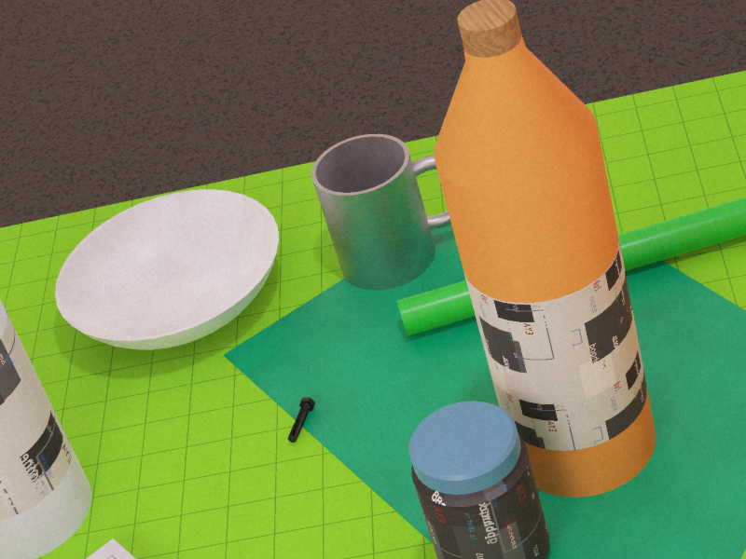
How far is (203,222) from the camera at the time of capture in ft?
4.325

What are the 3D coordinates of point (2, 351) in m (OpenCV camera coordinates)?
(-0.219, 0.043, 1.044)

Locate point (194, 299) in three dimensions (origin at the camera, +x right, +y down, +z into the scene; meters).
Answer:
(-0.129, 0.015, 1.279)

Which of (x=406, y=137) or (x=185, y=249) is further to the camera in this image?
(x=406, y=137)

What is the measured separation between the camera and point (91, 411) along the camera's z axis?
121.6 cm

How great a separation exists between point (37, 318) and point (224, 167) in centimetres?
127.7

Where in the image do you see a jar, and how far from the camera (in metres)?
[477, 484], 0.951 metres

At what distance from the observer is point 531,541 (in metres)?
0.991

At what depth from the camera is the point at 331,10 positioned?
2849mm

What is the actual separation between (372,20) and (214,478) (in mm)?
1746

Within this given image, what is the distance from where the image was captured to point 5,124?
2.816m

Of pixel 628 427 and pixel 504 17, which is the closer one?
pixel 504 17

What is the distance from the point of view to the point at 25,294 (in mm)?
1339

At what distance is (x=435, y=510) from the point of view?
0.970 m

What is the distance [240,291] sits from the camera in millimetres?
1273

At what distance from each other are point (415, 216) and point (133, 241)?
23.1cm

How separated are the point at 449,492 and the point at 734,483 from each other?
0.184 meters

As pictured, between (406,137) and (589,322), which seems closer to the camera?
(589,322)

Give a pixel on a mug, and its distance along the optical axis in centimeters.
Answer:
[379, 216], 120.1 centimeters
